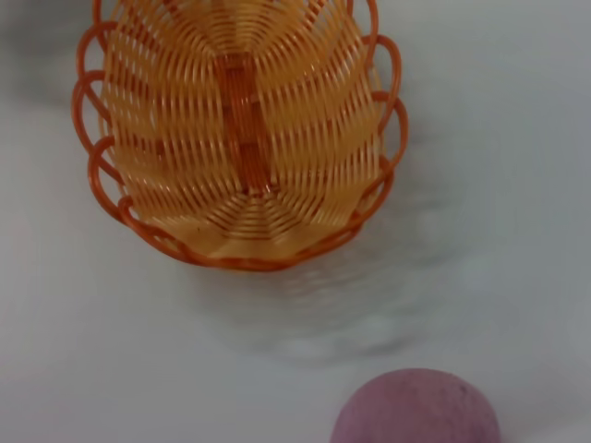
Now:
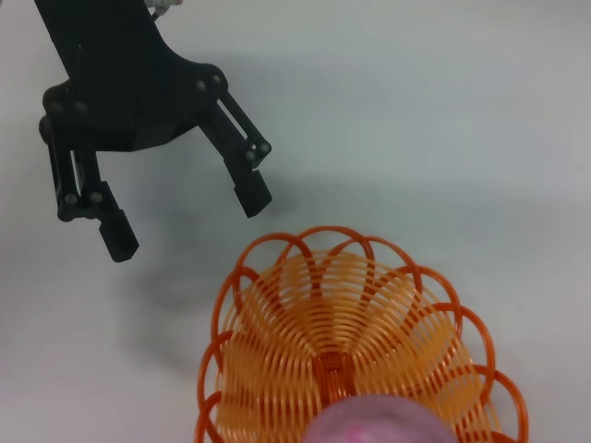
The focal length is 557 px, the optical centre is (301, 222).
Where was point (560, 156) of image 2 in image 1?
out of view
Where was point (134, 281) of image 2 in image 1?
[22, 30]
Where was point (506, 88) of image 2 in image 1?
out of view
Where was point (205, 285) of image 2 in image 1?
hidden
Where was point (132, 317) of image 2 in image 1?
[27, 62]
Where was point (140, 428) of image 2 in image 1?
[55, 151]
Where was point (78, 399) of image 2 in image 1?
out of view
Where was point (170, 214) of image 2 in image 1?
out of view
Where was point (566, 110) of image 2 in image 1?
out of view
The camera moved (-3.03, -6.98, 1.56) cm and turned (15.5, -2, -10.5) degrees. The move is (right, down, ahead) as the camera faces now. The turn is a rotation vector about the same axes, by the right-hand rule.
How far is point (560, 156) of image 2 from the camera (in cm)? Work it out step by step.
Match in image 1: out of view, so can't triangulate
Depth by eye ≈ 38.1 cm
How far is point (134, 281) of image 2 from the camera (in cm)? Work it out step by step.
Match in image 1: (22, 30)
Lens distortion: small
With the camera's turn undone = (22, 30) rotated by (-15.5, 2, 10.5) degrees = (86, 147)
Parallax in y = 147 − 281 = -134 px
Pixels from centre = 147 − 222 = -75 px
Depth = (focal length × move down − pixels from centre × move ahead) ÷ parallax = (557 × (-6.98) − (-75) × 1.56) ÷ (-134) = (-3887.86 − (-117)) ÷ (-134) = -3770.86 ÷ (-134) = 28.1 cm
